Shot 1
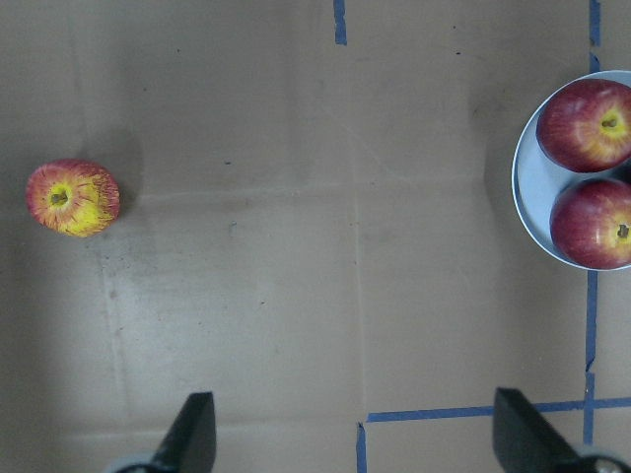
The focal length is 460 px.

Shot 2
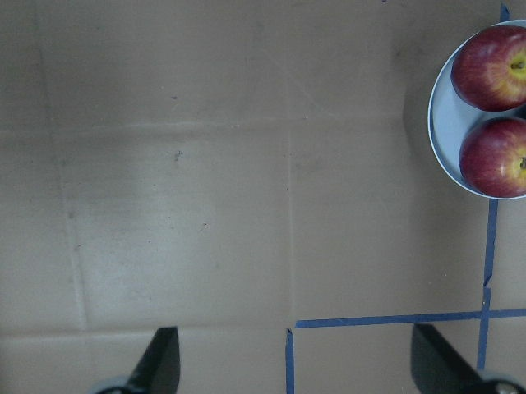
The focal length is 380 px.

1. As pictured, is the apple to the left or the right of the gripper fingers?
Right.
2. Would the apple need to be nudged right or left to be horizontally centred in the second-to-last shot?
Right.
